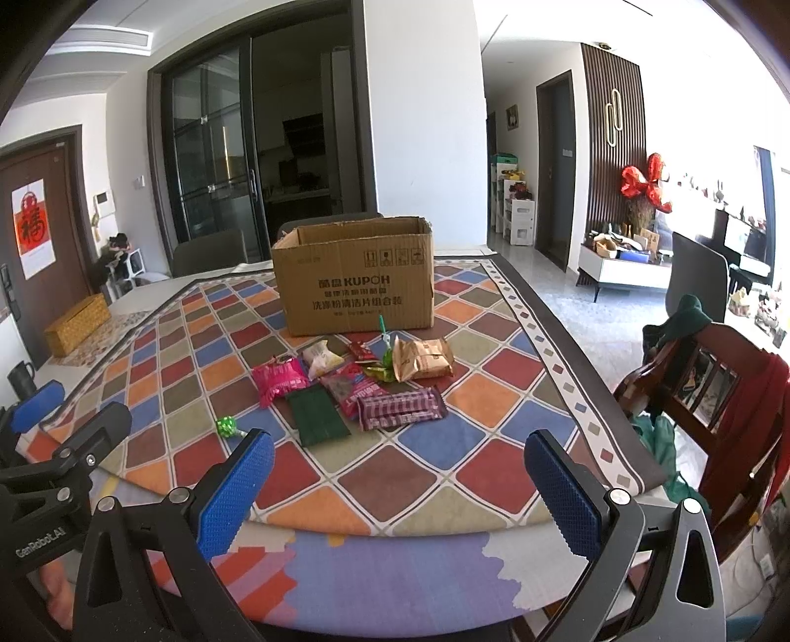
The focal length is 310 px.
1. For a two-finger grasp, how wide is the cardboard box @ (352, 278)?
Approx. 228 millimeters.
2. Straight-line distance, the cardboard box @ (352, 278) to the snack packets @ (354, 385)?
Approx. 158 millimeters.
